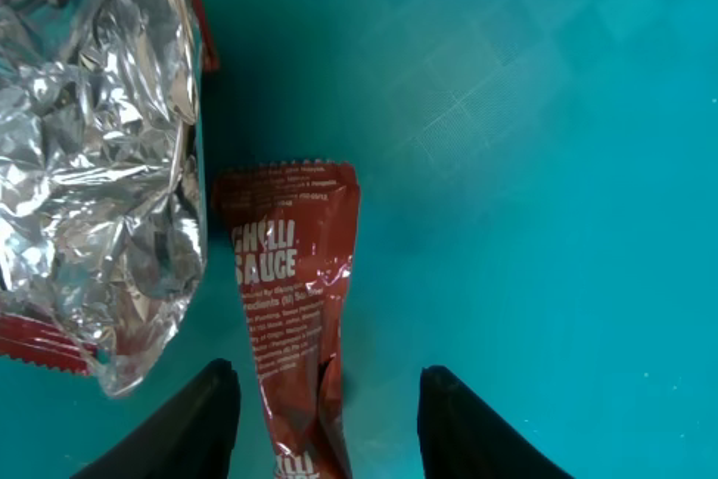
Operator: Checking: how far is the crinkled silver foil wrapper from my camera right now? Reply in plain English.
Robot: 0.080 m, roughly.
Operator: In tool terms, how much left/right and up/down until the tool tip points at the crinkled silver foil wrapper? Reply in plain English.
Robot: Just 0.049 m left and 0.039 m up.
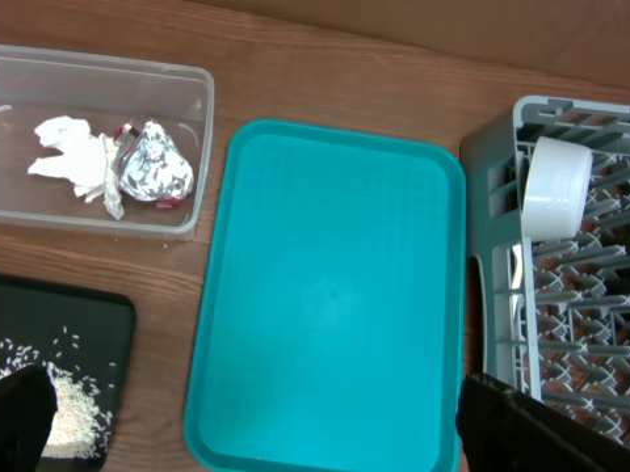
Operator: Checking: how far is the foil wrapper located at [155, 169] from my camera right now? Reply in plain English.
Robot: 0.488 m, roughly.
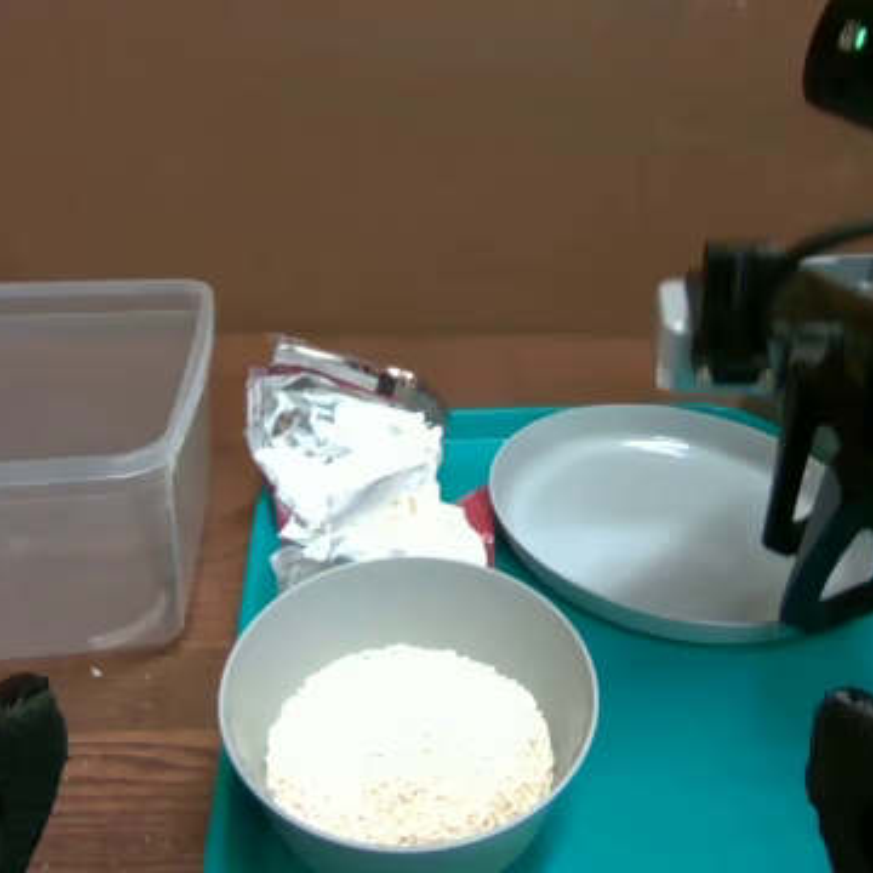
Operator: Checking: how far is the foil wrapper from my camera right now? Reply in plain English.
Robot: 0.389 m, roughly.
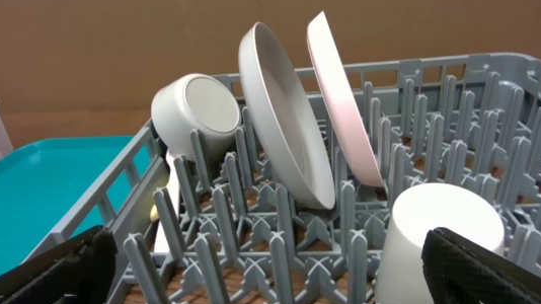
Operator: Checking: how far is the cup located at [435, 205] from my camera right now? Reply in plain English.
Robot: 0.193 m, roughly.
